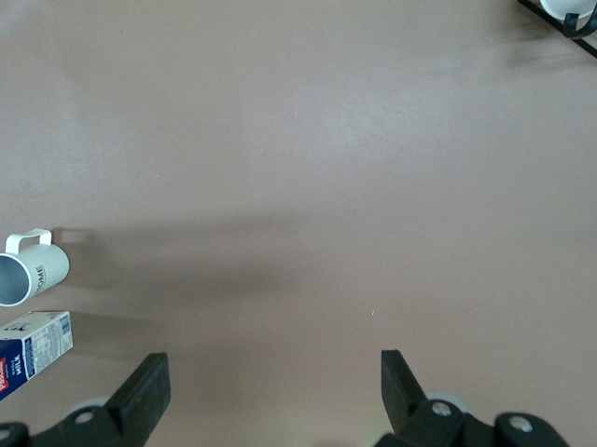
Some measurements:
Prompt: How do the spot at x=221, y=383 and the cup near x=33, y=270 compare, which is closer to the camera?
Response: cup near x=33, y=270

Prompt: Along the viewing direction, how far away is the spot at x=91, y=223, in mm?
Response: 625

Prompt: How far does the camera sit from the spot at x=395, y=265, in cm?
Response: 62.2

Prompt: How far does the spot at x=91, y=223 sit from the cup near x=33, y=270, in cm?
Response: 11.8

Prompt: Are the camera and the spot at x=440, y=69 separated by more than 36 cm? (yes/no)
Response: yes

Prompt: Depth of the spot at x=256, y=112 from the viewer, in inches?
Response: 23.0

